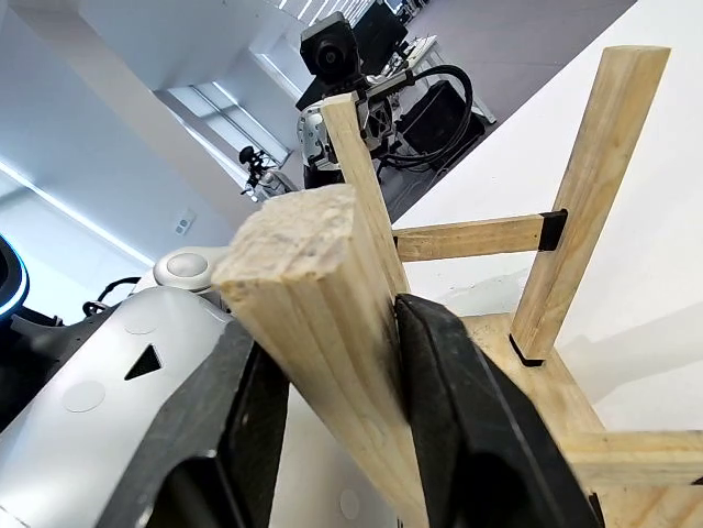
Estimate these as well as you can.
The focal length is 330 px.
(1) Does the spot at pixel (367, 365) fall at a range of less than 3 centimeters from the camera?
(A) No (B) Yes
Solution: A
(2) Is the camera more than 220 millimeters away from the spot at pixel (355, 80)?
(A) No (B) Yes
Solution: B
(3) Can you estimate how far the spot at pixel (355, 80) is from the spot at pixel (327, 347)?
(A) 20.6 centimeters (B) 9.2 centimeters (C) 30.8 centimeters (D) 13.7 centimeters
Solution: C
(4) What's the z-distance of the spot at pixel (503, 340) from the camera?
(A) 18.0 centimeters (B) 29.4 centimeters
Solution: B
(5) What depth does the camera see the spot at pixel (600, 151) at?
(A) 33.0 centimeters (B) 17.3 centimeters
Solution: B
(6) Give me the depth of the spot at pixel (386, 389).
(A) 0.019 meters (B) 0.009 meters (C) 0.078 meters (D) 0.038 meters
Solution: C
